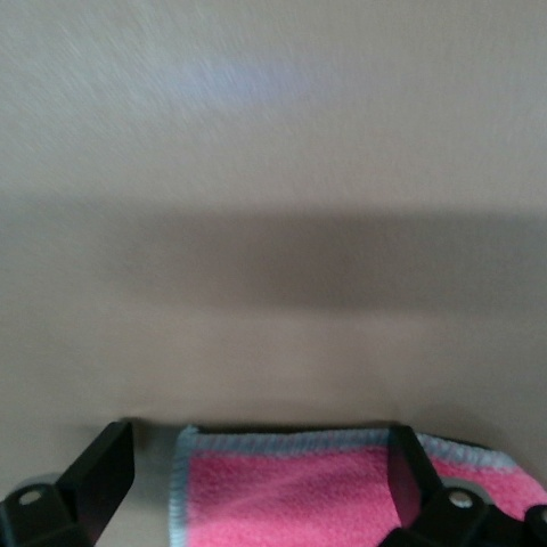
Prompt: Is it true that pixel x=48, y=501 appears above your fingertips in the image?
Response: No.

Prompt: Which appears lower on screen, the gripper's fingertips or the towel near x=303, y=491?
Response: The towel near x=303, y=491.

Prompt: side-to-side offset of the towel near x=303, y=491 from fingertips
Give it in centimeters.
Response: 1.4 centimeters right.

